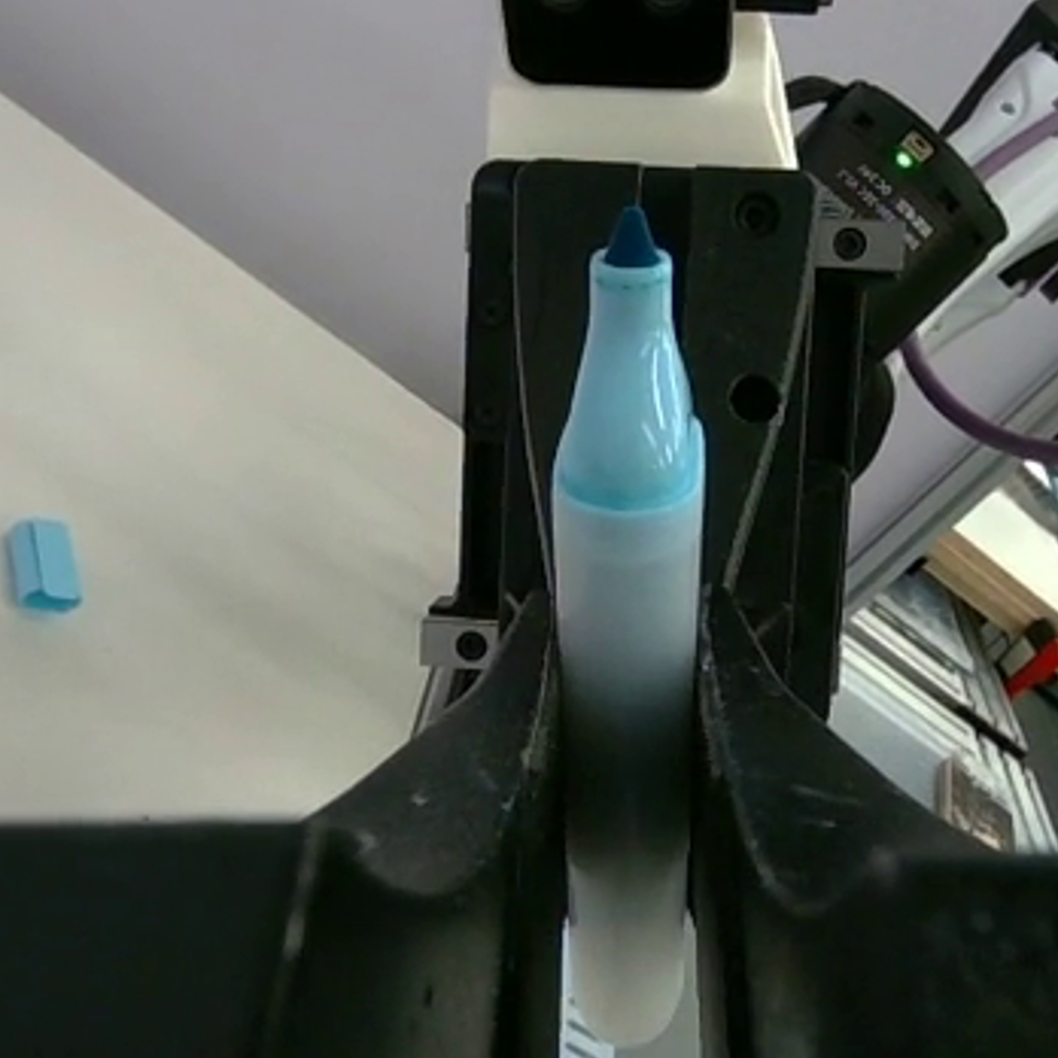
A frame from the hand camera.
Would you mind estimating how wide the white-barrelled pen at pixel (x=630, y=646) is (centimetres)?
Something like 1.3 cm.
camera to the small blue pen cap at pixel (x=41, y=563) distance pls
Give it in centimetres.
47.6 cm, roughly.
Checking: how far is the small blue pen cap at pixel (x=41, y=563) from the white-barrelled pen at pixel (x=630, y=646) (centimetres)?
About 43.4 cm apart.
